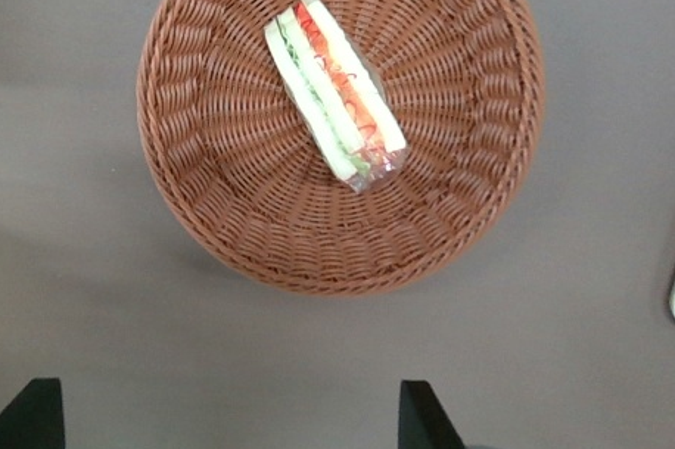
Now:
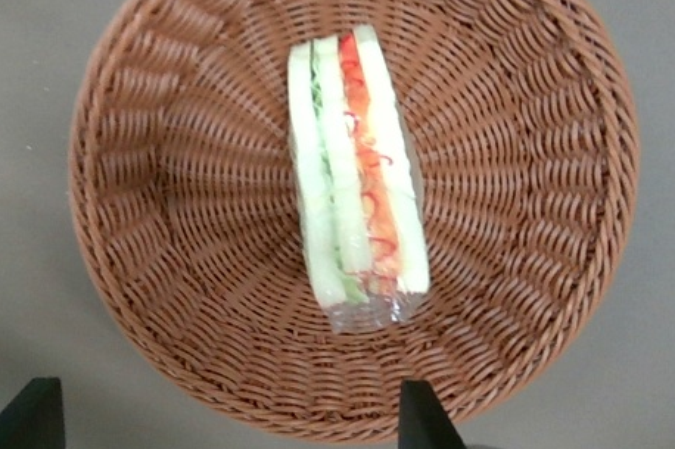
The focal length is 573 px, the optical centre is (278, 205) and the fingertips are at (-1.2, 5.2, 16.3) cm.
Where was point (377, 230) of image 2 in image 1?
[360, 121]
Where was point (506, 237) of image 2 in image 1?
[467, 96]
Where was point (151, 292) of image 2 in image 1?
[235, 232]
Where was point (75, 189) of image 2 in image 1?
[159, 179]
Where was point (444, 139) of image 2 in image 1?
[393, 46]
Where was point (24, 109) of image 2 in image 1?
[99, 144]
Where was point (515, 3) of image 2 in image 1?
out of view
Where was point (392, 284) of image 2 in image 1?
[382, 151]
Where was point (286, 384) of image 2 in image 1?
[352, 260]
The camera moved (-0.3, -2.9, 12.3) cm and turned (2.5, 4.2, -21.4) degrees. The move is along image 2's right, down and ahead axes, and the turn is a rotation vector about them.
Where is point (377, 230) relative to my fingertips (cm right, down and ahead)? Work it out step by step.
Match in image 1: (360, 121)
Lens distortion: small
With the camera's turn undone = (360, 121) rotated by (-2.5, -4.2, 21.4) degrees = (338, 174)
Parallax in y = 174 - 230 = -56 px
Pixels from centre = 174 - 205 = -31 px
Depth = (focal length * move down - pixels from centre * move ahead) / parallax = (573 * (-2.9) - (-31) * 12.3) / (-56) = (-1661.7 - (-381.3)) / (-56) = -1280.4 / (-56) = 22.9 cm
Right of the camera = (x - centre x) * depth / focal length = (377 - 278) * 22.9 / 573 = 4.0 cm
Down from the camera = (y - centre y) * depth / focal length = (230 - 205) * 22.9 / 573 = 1.0 cm
From the fingertips = (right, down, depth) - fingertips = (4.0, 1.0, 22.9) - (-1.2, 5.2, 16.3) = (5.2, -4.2, 6.6) cm
If I closed now, would that point be between the fingertips? no
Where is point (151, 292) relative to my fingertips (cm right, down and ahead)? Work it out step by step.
Match in image 1: (235, 232)
Lens distortion: small
With the camera's turn undone = (235, 232) rotated by (-2.5, -4.2, 21.4) degrees = (182, 231)
Parallax in y = 231 - 292 = -61 px
Pixels from centre = 231 - 205 = 26 px
Depth = (focal length * move down - pixels from centre * move ahead) / parallax = (573 * (-2.9) - 26 * 12.3) / (-61) = (-1661.7 - 319.8) / (-61) = -1981.5 / (-61) = 32.5 cm
Right of the camera = (x - centre x) * depth / focal length = (151 - 278) * 32.5 / 573 = -7.2 cm
Down from the camera = (y - centre y) * depth / focal length = (292 - 205) * 32.5 / 573 = 4.9 cm
From the fingertips = (right, down, depth) - fingertips = (-7.2, 4.9, 32.5) - (-1.2, 5.2, 16.3) = (-6.0, -0.3, 16.2) cm
If I closed now, would that point be between the fingertips? no
